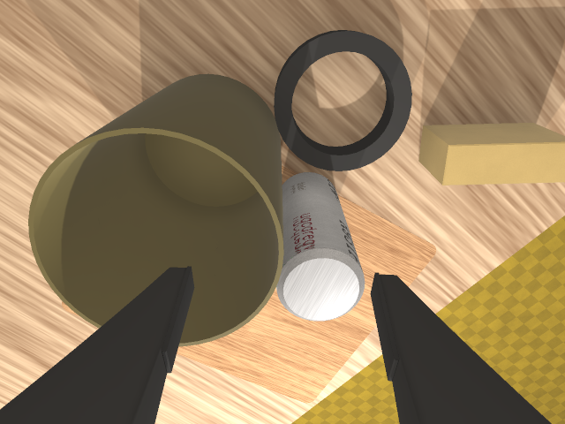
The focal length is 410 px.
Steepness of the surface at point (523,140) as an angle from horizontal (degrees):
88°
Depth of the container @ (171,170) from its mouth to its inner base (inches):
6.6 inches
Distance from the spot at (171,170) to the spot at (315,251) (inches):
6.7 inches
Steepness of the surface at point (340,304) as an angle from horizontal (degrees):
0°
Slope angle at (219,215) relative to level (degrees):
90°
